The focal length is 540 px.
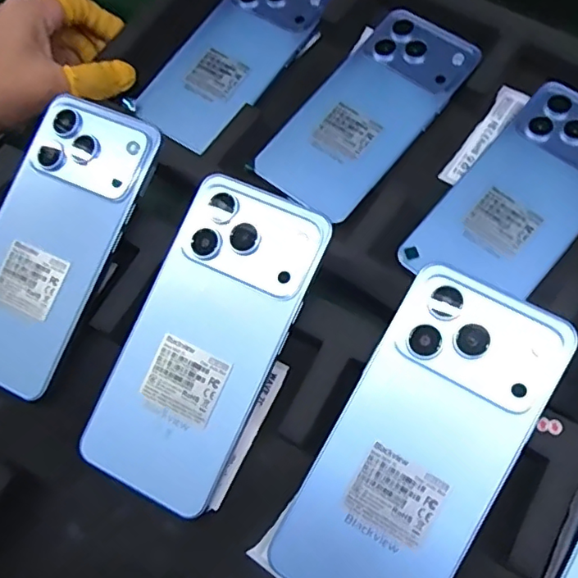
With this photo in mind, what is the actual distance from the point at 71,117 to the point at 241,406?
7.53 inches

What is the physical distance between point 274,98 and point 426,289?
0.199 meters

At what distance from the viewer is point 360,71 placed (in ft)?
1.266

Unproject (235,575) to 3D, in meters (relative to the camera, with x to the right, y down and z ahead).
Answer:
(-0.026, 0.137, 0.253)

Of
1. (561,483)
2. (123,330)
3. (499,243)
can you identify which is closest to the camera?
(561,483)

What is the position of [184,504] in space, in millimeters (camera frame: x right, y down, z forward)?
(-52, 106, 262)

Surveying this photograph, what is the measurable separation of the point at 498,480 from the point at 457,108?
245mm

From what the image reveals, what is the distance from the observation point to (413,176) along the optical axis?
1.155 feet

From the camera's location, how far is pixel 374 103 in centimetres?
37.4

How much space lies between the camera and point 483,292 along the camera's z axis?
9.78 inches

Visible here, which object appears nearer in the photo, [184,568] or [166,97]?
[184,568]

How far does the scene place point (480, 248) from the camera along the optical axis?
0.325 meters

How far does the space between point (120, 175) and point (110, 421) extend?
133 millimetres

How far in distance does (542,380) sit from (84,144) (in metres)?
0.268

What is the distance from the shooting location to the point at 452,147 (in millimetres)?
362

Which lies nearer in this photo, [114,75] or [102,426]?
[102,426]

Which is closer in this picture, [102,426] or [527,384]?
[527,384]

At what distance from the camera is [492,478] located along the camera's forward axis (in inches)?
9.19

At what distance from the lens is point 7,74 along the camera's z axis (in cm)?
36.0

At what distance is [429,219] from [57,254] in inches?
8.59

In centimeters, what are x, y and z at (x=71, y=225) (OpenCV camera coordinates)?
(-12.0, -3.5, 30.3)

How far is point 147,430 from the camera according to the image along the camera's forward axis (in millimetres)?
273

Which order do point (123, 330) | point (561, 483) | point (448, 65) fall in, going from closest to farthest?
point (561, 483), point (123, 330), point (448, 65)
